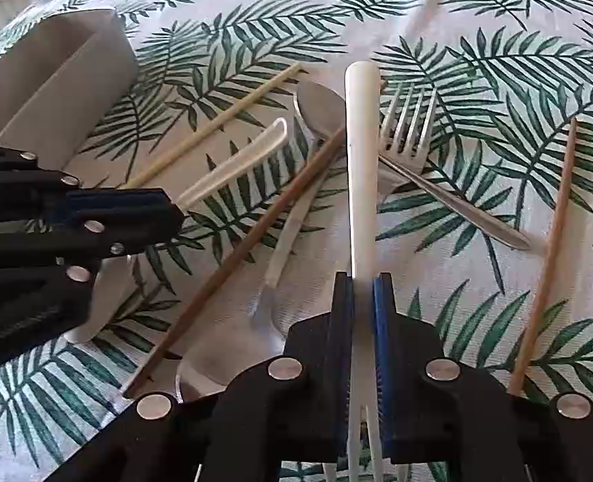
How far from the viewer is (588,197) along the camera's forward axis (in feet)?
0.555

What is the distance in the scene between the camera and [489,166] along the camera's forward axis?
19.1cm

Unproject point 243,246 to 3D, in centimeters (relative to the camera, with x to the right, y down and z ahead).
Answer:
(-2.4, 0.3, 18.9)

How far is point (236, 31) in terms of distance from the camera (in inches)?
11.83

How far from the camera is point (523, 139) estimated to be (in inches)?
7.67

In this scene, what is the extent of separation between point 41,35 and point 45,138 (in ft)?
0.481

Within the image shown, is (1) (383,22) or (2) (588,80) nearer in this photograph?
(2) (588,80)

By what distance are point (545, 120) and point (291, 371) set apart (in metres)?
0.204

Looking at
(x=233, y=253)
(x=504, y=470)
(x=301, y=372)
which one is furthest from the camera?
(x=233, y=253)

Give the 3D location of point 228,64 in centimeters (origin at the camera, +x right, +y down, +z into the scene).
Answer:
(-5.1, -12.1, 27.5)

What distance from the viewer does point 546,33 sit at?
0.239 meters

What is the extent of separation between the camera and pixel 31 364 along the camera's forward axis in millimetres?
180

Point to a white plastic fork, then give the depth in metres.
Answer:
[363, 160], 0.126 metres

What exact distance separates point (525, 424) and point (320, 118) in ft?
0.609

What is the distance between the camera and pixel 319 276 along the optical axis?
179mm

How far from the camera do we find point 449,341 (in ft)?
0.502

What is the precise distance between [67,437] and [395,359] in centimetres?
16.1

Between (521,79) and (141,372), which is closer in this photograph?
(141,372)
